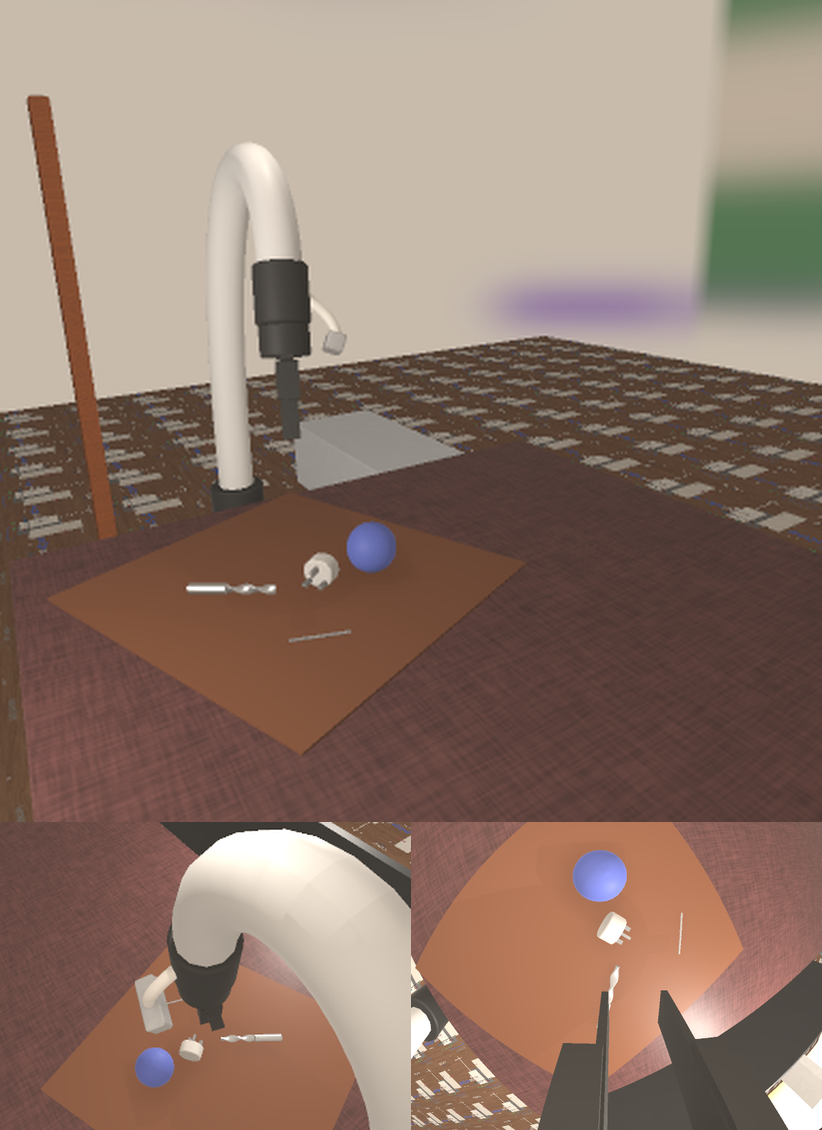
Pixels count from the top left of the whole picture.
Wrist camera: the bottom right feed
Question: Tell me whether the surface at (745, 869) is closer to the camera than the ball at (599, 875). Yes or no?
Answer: No

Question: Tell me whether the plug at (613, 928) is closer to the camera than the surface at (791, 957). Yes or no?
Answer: Yes

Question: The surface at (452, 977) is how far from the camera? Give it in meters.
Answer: 0.246 meters

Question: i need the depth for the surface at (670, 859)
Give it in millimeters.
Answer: 276 millimeters

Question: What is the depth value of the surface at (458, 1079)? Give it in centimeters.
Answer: 103.9 centimeters

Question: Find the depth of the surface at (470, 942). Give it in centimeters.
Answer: 24.0 centimeters

